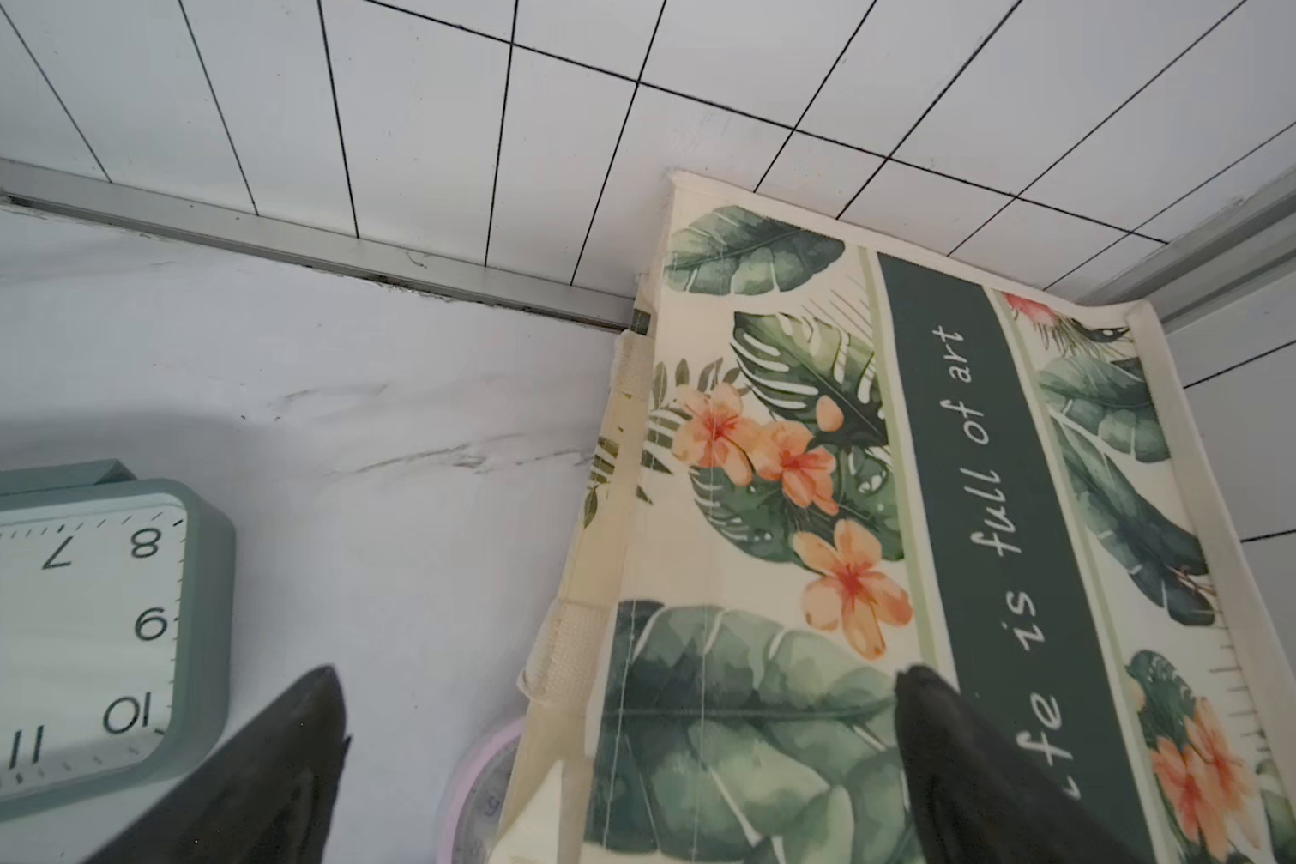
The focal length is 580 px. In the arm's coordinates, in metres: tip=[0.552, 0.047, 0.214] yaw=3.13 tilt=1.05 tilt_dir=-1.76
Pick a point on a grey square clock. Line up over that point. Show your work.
Grey square clock: at (28, 599)
Where the gripper would land: (508, 729)
Gap right in the image ≈ -0.169 m
Gap up in the image ≈ 0.033 m
Image right, in the arm's axes = (cos(yaw), sin(yaw)) = (cos(3.13), sin(3.13)) = (-1.000, 0.012)
Image up, in the arm's axes = (-sin(yaw), cos(yaw)) = (-0.012, -1.000)
Move = gap right × image right + gap up × image up = -0.169 × (-1.000, 0.012) + 0.033 × (-0.012, -1.000) = (0.169, -0.035) m
Goal = tip + move = (0.552, 0.047) + (0.169, -0.035) = (0.721, 0.012) m
Length of the move = √(0.169² + (-0.035)²) = 0.173 m
Lined up before the move (within 0.02 m)? 0.173 ≥ 0.02, so no
